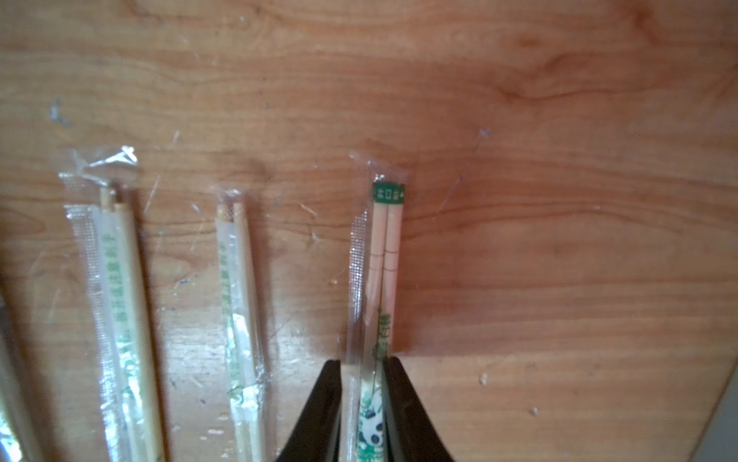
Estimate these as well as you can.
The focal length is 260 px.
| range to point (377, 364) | 3.9 inches. |
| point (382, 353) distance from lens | 3.9 inches. |
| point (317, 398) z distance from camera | 2.9 inches. |
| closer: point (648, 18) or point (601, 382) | Point (648, 18). |
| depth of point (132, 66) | 3.3 inches. |
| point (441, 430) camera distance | 4.4 inches. |
